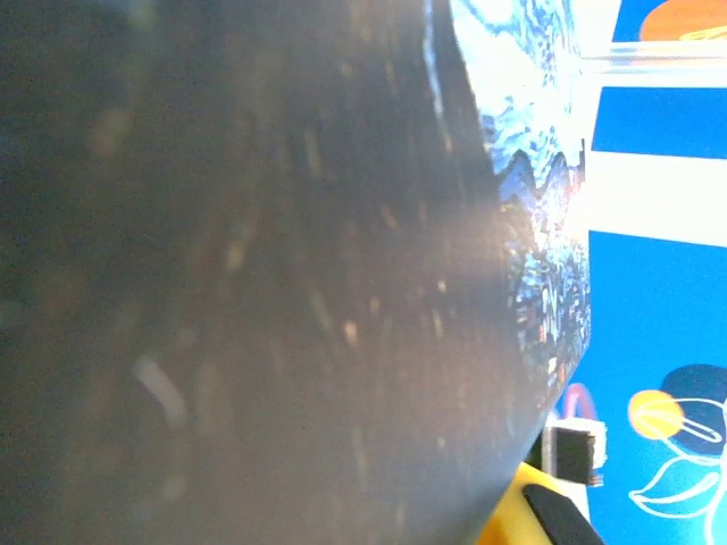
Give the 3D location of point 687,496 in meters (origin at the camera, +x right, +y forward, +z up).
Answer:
(0.400, 0.548, -0.281)

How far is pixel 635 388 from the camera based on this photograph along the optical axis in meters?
0.58

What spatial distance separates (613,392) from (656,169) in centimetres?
30.7

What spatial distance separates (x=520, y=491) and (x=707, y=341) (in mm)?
649

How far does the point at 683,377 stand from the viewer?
564 mm

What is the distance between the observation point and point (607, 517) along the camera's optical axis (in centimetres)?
57.7

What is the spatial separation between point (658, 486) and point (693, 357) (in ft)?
0.56

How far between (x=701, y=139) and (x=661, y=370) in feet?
1.02

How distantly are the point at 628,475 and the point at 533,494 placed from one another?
0.65m

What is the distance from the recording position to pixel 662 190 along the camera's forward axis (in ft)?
1.96

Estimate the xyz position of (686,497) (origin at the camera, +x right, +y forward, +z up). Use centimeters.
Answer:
(39.9, 54.8, -28.3)

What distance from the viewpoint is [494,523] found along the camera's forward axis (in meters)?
0.06

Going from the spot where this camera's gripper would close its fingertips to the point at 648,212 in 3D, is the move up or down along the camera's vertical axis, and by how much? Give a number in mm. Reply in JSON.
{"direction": "up", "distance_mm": 112}

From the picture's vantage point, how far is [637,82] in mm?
619

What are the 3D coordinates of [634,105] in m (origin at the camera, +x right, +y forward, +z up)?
(0.380, 0.622, 0.232)

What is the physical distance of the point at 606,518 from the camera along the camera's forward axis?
0.58 metres

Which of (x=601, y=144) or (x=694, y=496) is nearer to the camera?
(x=694, y=496)

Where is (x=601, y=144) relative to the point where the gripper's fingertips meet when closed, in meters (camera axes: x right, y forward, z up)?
(0.336, 0.539, 0.213)

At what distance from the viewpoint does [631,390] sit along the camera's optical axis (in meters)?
0.58

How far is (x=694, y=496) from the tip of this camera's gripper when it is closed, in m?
0.66

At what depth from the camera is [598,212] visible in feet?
2.04

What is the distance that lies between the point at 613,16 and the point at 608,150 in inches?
6.66
